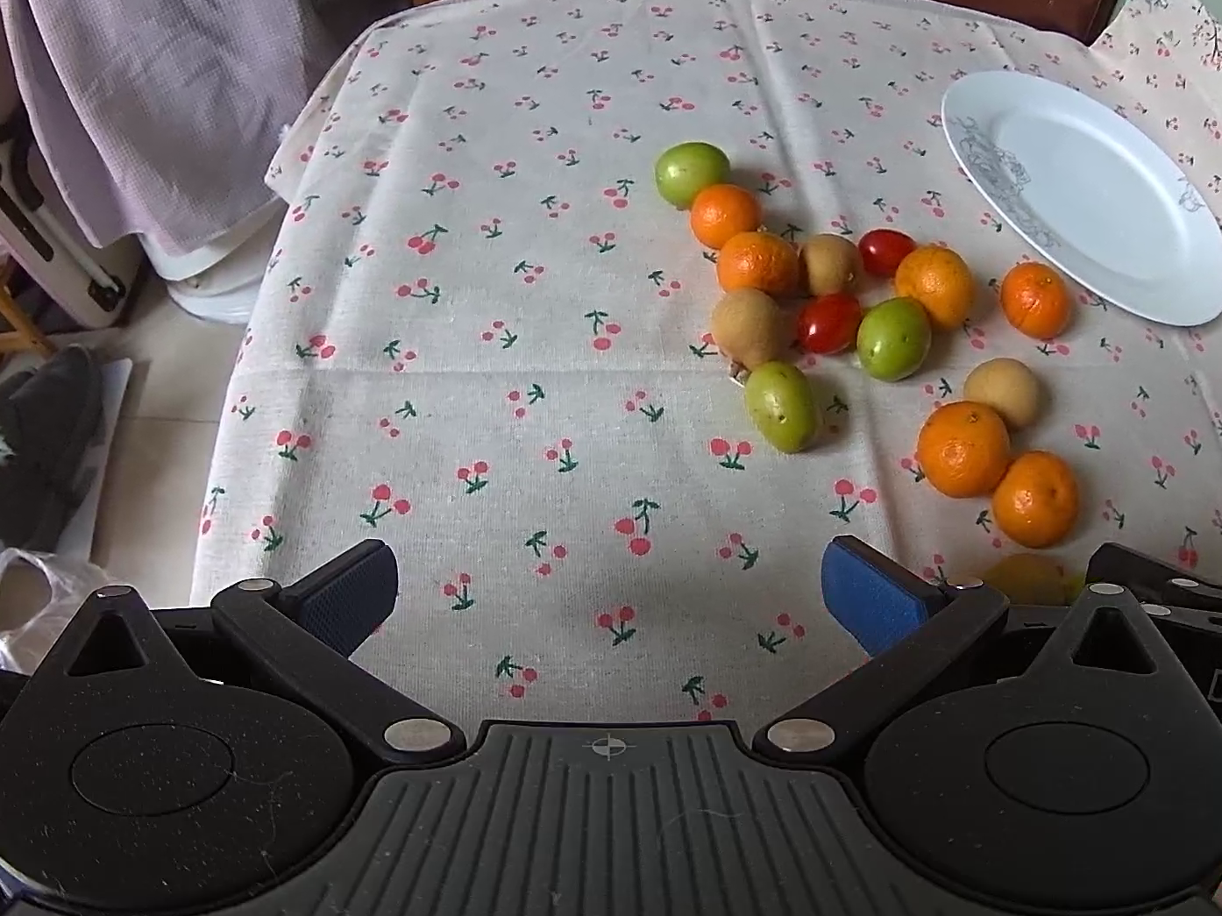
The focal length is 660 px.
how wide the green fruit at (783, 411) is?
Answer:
21 millimeters.
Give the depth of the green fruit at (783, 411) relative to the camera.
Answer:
203 millimeters.
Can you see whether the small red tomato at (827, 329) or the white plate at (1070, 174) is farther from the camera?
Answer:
The white plate.
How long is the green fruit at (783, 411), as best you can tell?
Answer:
30 millimeters.
